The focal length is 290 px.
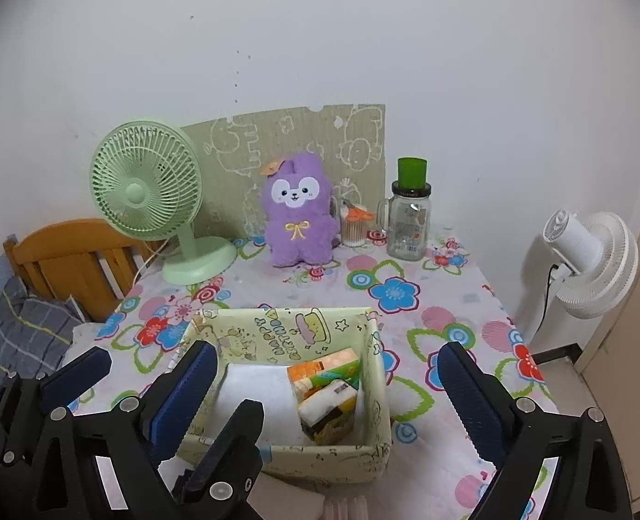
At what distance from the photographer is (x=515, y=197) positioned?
1.928 ft

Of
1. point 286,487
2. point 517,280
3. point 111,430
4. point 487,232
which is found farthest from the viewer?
point 517,280

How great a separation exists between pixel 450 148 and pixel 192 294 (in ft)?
1.997

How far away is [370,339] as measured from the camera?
0.820ft

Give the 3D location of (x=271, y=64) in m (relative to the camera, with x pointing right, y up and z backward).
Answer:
(-0.099, 0.391, -0.467)

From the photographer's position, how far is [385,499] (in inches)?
7.44

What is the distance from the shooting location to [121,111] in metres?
0.494

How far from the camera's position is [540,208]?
0.595m

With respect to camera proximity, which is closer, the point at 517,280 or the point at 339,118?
the point at 339,118

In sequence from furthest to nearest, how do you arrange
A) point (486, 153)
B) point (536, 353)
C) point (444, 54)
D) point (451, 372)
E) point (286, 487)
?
point (536, 353)
point (486, 153)
point (444, 54)
point (286, 487)
point (451, 372)

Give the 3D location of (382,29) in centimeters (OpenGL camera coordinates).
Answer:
(12.0, 45.8, -41.8)

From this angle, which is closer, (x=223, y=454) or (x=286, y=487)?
(x=223, y=454)

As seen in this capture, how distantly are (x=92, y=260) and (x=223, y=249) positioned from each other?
0.524 m

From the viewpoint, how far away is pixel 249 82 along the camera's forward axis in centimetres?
48.7

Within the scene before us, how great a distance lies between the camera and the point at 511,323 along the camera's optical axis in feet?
1.170

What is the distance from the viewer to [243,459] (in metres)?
0.074

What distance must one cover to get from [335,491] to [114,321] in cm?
47.3

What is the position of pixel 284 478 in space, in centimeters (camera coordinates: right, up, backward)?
(-3.3, -19.3, -19.8)

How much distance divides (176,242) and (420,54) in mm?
719

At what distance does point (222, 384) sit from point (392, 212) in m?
0.392

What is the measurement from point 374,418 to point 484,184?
0.602 metres

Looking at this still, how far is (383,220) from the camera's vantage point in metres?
0.630

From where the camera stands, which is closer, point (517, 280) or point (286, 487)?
point (286, 487)
